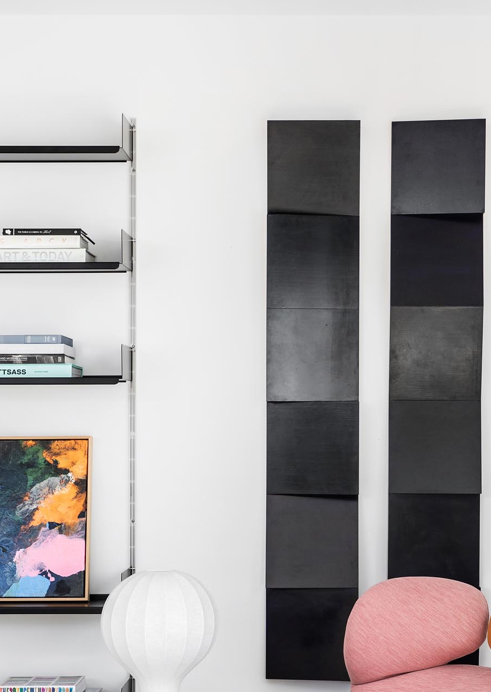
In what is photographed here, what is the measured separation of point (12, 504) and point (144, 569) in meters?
0.50

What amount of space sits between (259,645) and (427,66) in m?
2.06

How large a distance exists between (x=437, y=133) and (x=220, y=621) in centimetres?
180

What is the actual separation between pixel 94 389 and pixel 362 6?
1560 millimetres

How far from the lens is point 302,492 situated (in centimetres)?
392

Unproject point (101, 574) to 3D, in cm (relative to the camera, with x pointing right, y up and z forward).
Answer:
(-49, -78, 399)

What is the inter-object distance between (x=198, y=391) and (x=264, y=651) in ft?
3.02

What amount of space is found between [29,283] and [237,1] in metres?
1.16

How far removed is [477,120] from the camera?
3972mm

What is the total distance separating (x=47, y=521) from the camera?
396 cm

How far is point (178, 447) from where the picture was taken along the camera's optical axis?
158 inches

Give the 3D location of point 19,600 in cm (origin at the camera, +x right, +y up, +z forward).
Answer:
(-75, -84, 386)

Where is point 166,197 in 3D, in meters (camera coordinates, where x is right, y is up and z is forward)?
(-0.27, 0.50, 4.11)

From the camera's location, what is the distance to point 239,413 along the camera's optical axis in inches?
158

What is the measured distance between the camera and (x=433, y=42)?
162 inches

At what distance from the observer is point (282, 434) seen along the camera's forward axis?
12.9 feet

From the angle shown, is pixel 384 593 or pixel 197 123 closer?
pixel 384 593

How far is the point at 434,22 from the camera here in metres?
4.12

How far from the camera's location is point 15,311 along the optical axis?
4.09 metres
